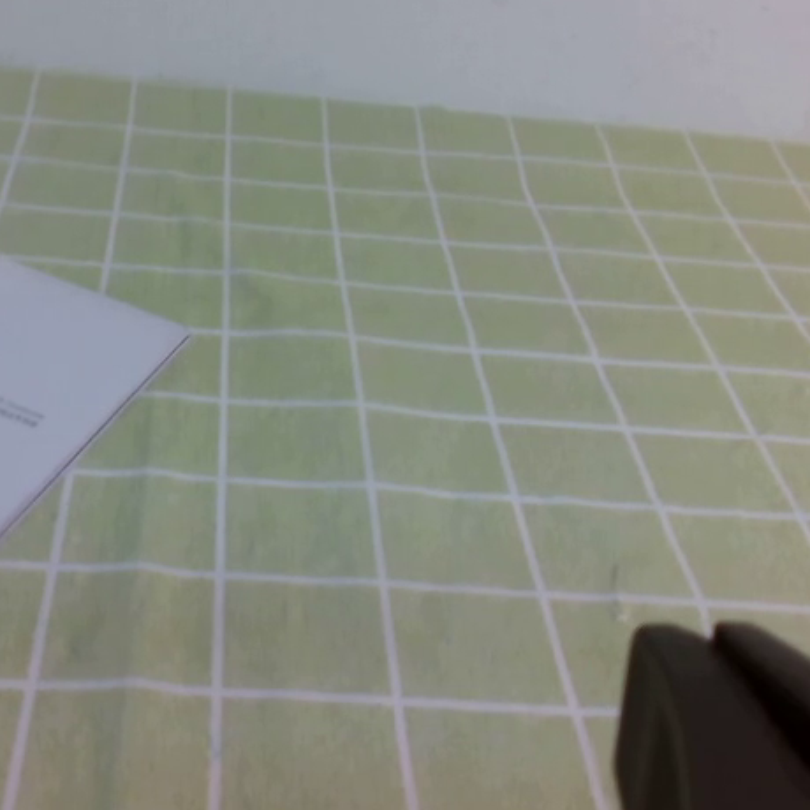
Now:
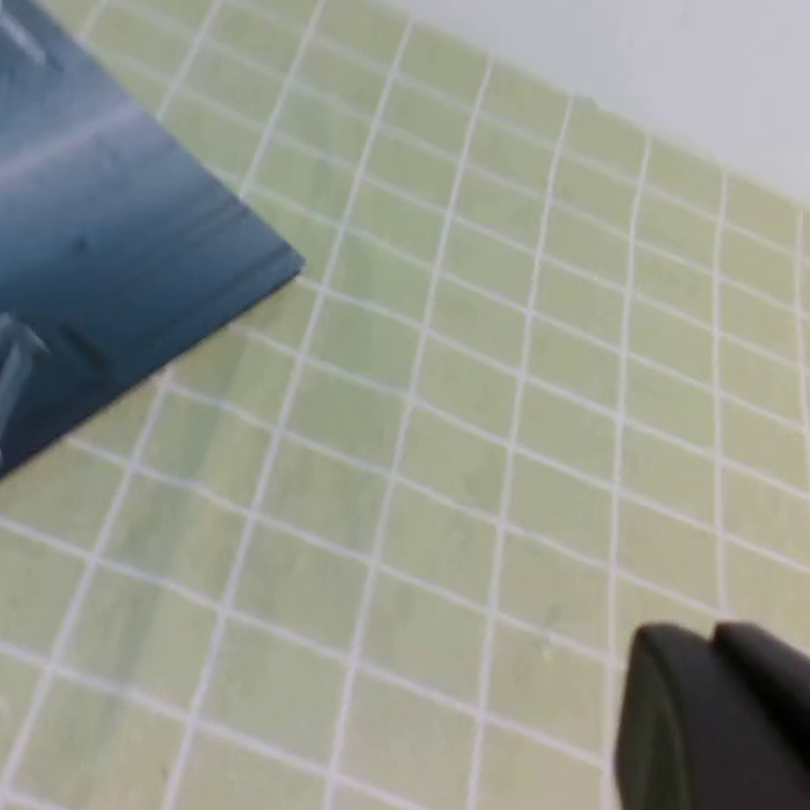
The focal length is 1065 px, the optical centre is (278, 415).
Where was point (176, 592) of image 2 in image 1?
[153, 688]
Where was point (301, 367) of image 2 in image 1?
[227, 410]
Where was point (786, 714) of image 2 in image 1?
on the gripper
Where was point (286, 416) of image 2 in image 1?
[224, 463]
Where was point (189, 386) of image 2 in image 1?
[101, 466]
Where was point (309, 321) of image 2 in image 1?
[218, 367]
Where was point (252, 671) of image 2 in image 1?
[278, 750]
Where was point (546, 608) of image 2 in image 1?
[603, 569]
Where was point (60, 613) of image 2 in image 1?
[9, 759]
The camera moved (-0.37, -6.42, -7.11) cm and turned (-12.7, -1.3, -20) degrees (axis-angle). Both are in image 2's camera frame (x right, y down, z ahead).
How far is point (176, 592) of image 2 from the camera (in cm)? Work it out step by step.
Match in image 1: (153, 688)
Lens distortion: small
Without the rotation = (153, 688) rotated by (12.7, 1.3, 20) degrees = (137, 398)
Disparity in y = 398 - 592 = -194 px
Pixels from centre = 398 - 415 = -17 px
Depth = (focal length · move down - pixels from centre · move ahead) / disparity = (1065 · (-6.42) - (-17) · (-7.11)) / (-194) = (-6837.3 - 120.87) / (-194) = -6958.17 / (-194) = 35.9 cm
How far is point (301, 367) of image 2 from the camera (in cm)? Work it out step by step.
Match in image 1: (227, 410)
Lens distortion: small
Without the rotation = (227, 410) rotated by (12.7, 1.3, 20) degrees = (296, 161)
Disparity in y = 161 - 367 = -206 px
Pixels from centre = 161 - 415 = -254 px
Depth = (focal length · move down - pixels from centre · move ahead) / disparity = (1065 · (-6.42) - (-254) · (-7.11)) / (-206) = (-6837.3 - 1805.94) / (-206) = -8643.24 / (-206) = 42.0 cm
